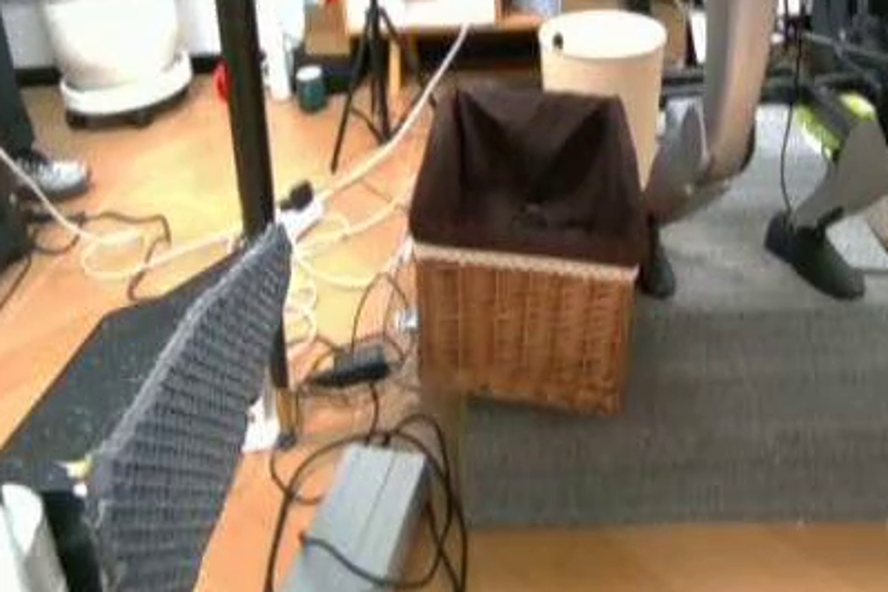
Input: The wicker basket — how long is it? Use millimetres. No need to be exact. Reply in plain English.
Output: 295 millimeters, roughly.
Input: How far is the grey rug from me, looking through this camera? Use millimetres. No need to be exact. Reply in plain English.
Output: 1067 millimeters from the camera.
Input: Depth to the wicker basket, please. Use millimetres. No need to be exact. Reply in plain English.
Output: Its depth is about 1017 millimeters.
